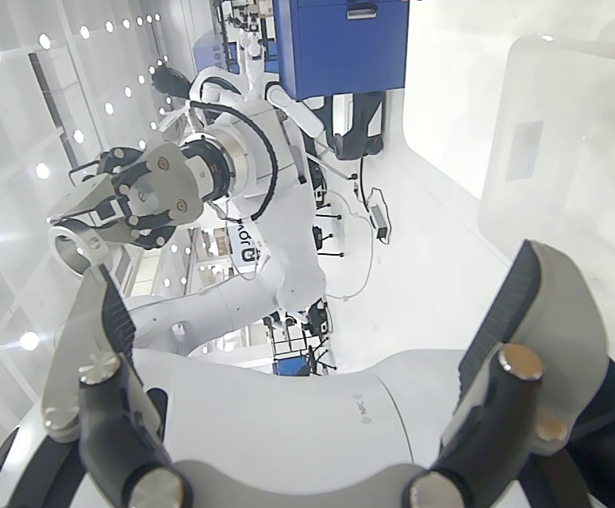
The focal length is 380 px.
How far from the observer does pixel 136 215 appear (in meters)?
0.299

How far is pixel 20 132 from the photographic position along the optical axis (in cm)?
410.0

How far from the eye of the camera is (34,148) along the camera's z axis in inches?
169.75

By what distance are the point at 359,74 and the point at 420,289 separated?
1.341 metres

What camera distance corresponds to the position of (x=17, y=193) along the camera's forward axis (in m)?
4.047

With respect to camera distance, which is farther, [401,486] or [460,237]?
[460,237]

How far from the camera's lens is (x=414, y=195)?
2.172 meters

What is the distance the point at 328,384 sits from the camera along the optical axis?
49.6 cm

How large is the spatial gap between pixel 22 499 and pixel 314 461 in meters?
0.380

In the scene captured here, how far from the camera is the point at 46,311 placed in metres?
4.436

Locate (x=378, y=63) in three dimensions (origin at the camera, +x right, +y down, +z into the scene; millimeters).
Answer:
(270, -690, 1355)

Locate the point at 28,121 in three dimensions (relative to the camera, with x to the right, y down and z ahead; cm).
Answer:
(-330.5, -158.5, 423.9)

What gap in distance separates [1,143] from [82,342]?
5134 mm

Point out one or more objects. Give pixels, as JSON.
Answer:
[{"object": "ring", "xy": [67, 248]}]

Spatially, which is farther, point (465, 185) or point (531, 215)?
point (465, 185)

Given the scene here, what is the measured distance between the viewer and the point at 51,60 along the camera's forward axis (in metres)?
4.534

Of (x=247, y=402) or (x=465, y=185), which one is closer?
(x=247, y=402)

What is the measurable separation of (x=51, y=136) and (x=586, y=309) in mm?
5824
